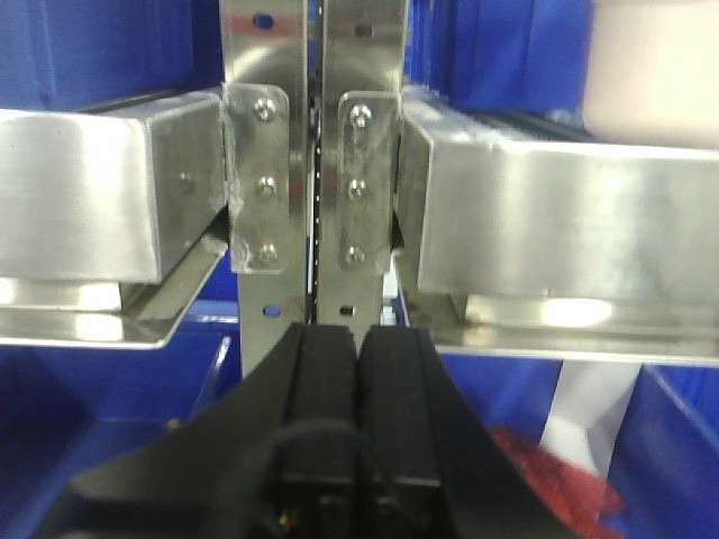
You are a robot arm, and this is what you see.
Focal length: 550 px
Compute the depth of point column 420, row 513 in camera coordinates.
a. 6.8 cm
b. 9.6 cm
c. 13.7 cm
a
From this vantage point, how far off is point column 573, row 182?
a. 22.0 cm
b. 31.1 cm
a
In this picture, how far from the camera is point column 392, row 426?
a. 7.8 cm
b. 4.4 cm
a
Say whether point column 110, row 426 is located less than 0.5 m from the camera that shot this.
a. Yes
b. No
b
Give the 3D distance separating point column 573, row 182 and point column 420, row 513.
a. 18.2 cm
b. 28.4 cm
a
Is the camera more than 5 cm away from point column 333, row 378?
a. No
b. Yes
b
